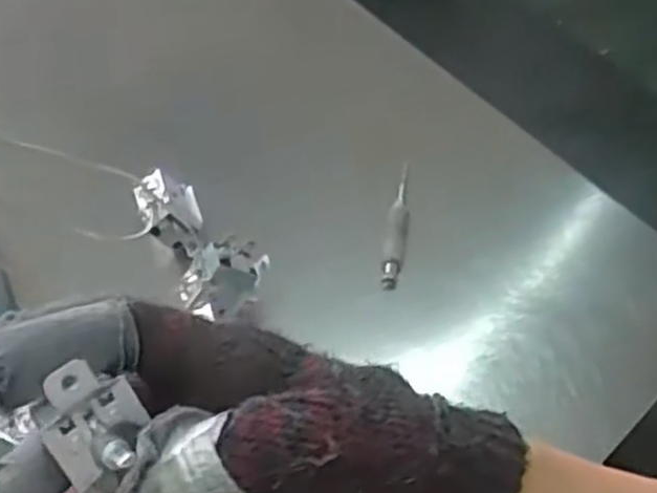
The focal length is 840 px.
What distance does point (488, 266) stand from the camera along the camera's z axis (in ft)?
2.022

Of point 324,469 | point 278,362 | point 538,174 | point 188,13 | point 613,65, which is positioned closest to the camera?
point 324,469

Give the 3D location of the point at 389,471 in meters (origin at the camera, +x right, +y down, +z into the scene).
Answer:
(0.018, 0.067, 0.245)

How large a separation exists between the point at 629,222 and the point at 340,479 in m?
0.412

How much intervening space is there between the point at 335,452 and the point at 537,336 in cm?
33.9

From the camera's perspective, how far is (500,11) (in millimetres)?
1065

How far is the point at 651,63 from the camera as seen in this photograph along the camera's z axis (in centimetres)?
99.0

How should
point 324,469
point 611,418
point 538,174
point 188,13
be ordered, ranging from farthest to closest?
point 188,13
point 538,174
point 611,418
point 324,469

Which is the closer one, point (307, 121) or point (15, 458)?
point (15, 458)

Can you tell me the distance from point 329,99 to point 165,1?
20.1 centimetres

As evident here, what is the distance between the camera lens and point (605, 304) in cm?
55.5

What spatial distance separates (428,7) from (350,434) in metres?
0.920

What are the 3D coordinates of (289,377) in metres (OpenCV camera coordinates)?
(-0.012, 0.041, 0.262)

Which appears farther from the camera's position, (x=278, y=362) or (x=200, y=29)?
(x=200, y=29)

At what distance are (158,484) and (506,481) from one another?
0.115 meters

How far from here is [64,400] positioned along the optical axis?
239mm

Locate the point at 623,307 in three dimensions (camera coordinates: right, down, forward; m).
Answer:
(0.197, 0.041, 0.553)

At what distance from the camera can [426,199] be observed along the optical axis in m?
0.631

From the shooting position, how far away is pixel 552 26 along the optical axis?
1047 millimetres

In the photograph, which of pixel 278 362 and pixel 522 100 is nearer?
pixel 278 362

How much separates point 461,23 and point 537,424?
2.218 ft

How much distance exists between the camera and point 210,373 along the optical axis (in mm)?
264

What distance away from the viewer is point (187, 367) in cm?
26.7
